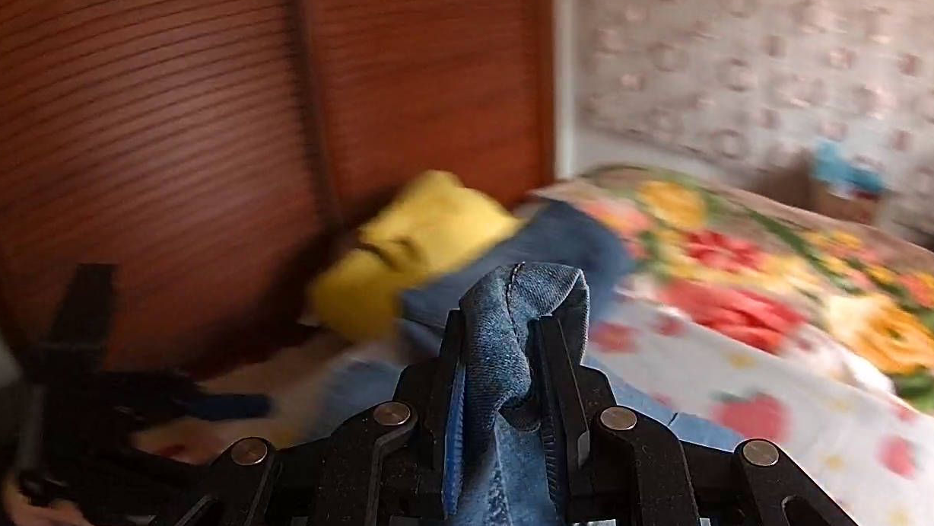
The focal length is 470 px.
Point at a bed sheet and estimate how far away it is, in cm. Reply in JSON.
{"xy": [849, 305], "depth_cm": 86.4}
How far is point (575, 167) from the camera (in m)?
2.584
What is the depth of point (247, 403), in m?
0.257
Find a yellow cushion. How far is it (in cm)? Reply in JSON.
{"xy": [439, 223], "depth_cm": 82.1}
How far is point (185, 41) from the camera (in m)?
0.624
